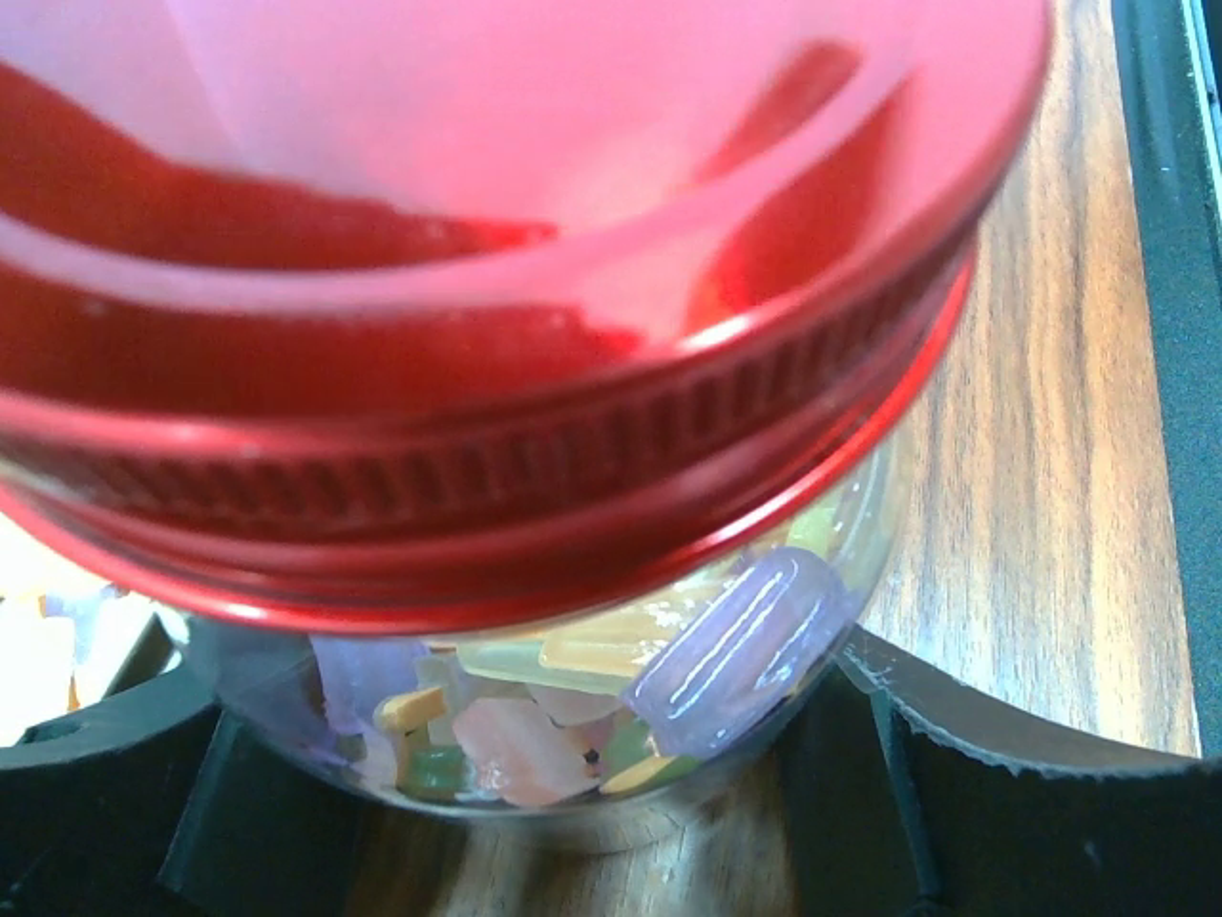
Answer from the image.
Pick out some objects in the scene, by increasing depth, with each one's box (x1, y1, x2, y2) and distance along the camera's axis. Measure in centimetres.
1. green plastic piece: [456, 640, 630, 695]; 6.9 cm
2. purple plastic piece: [622, 546, 861, 758]; 7.3 cm
3. pink plastic piece: [527, 684, 622, 726]; 7.3 cm
4. pink plastic piece: [567, 716, 615, 755]; 7.5 cm
5. green plastic piece: [600, 718, 701, 789]; 7.6 cm
6. pink plastic piece: [453, 697, 598, 806]; 7.6 cm
7. green plastic piece: [403, 747, 472, 799]; 7.8 cm

